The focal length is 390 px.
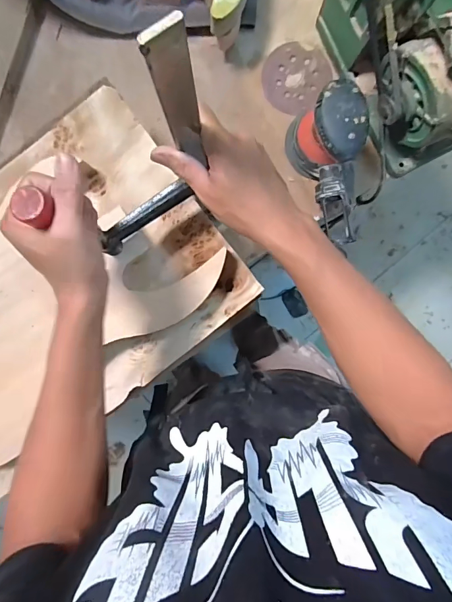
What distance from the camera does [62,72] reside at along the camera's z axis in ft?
2.16

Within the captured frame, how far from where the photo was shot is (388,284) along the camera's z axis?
1.38 metres

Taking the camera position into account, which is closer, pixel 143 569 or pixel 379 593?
pixel 379 593

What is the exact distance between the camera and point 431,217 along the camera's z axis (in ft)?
4.36

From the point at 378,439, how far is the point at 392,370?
0.244ft

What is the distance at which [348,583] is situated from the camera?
0.20 metres

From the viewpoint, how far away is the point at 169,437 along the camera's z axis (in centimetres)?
42.0

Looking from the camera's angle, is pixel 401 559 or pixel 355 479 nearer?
pixel 401 559

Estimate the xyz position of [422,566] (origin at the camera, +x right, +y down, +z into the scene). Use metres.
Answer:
(0.099, 0.133, 0.202)

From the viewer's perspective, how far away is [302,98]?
0.65 metres

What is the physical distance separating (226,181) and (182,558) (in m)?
0.27

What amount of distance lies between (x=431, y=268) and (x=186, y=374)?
93.4cm

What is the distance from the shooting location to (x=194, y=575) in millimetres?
231

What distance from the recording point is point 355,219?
1.33m

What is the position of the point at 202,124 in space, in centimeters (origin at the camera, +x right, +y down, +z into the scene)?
(-2.0, -15.2, 32.8)

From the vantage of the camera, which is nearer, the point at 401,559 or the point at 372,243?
the point at 401,559

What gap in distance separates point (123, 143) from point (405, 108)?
39.4cm

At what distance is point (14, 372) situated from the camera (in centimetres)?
50.5

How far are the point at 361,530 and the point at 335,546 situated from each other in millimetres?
17

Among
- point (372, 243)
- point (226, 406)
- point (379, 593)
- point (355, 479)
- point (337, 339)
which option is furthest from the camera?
point (372, 243)

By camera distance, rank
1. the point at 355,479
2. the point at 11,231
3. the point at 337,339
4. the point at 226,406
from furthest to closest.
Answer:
1. the point at 226,406
2. the point at 337,339
3. the point at 11,231
4. the point at 355,479

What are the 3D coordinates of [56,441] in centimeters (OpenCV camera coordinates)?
(-14.7, 12.2, 34.8)

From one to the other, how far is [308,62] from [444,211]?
3.064 ft
